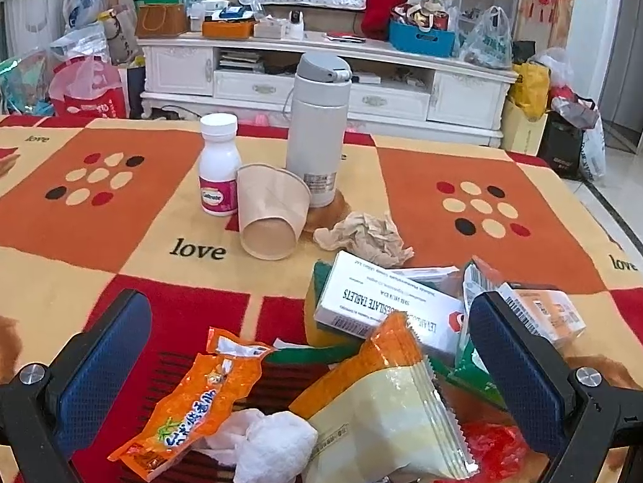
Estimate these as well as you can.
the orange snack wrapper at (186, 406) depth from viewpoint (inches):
8
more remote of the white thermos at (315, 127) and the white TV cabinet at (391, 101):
white TV cabinet
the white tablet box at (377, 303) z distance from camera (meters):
0.23
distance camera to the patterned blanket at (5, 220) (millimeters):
378
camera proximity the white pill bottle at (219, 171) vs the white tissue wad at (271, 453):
white tissue wad
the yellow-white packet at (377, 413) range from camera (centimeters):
15
